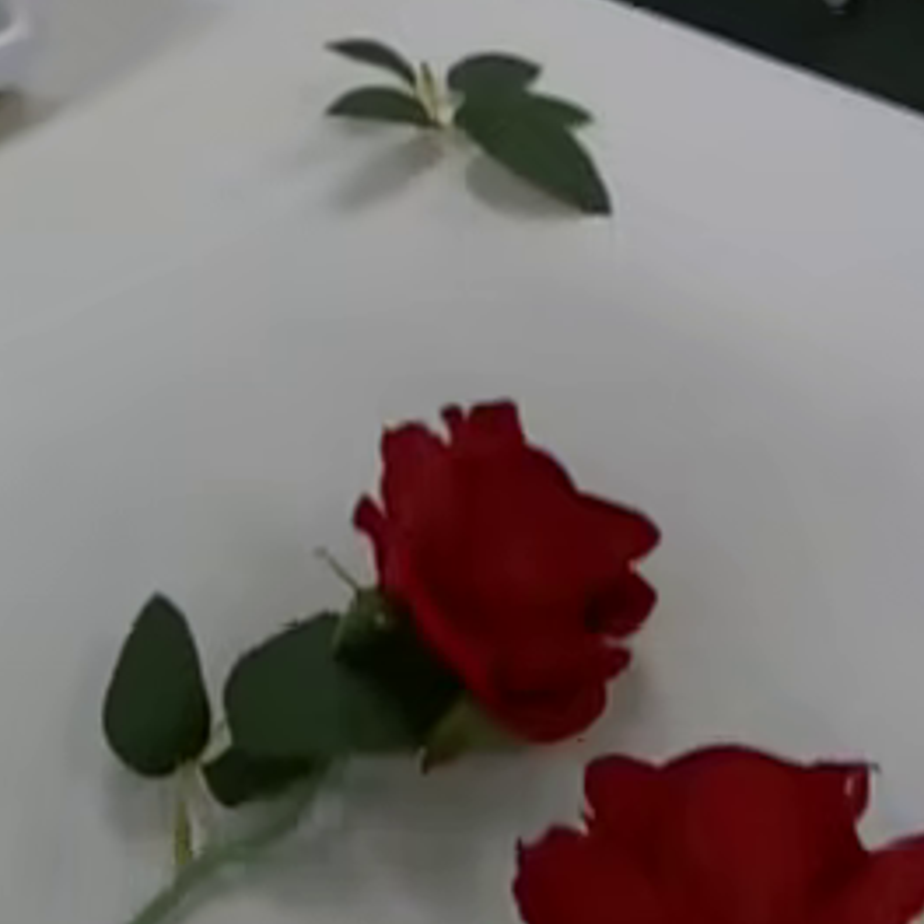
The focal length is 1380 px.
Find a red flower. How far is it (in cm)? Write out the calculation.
Position in the image: (537, 600)
Endpoints: (383, 460), (624, 664)
Size in pixels = √((624 - 383)² + (664 - 460)²) = 316 px
True size ≈ 8.2 cm
Depth = focal length × true size / size in pixels = 1380 × 8.2 / 316 = 35.8 cm
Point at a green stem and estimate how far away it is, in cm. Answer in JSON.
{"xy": [204, 873], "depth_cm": 36.5}
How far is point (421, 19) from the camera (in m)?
0.679
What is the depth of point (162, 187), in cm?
61.5
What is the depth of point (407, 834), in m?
0.363
